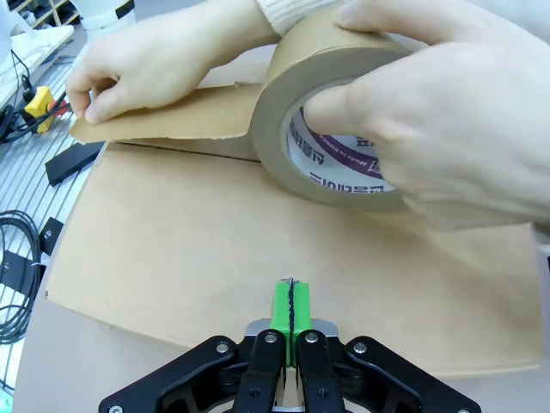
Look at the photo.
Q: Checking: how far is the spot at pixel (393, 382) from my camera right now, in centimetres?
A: 8.1 cm
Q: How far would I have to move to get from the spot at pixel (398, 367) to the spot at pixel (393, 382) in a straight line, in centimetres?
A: 0.6 cm
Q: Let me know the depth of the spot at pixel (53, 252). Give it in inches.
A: 10.9 in
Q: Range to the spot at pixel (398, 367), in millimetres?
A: 85 mm
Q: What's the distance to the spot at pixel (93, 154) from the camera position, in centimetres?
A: 49.8 cm
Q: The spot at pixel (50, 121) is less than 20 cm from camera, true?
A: no
